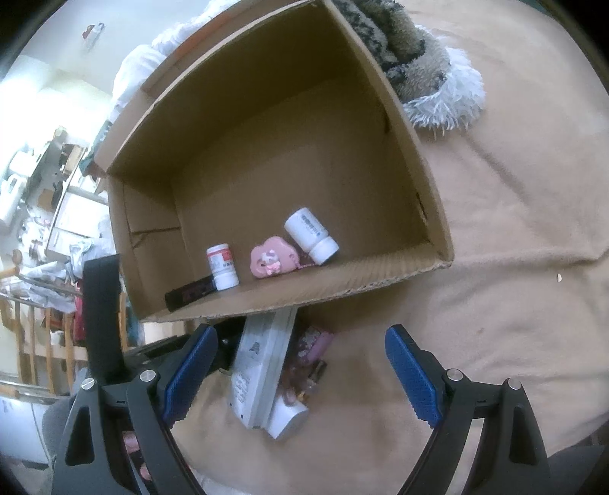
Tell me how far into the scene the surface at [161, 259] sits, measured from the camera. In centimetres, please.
Around 24.6cm.
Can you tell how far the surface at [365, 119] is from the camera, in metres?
Looks like 0.171m.
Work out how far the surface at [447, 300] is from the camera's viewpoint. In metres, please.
Depth: 0.149m.
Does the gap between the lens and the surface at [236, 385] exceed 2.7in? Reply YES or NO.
YES
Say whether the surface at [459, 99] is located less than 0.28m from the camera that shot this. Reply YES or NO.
YES
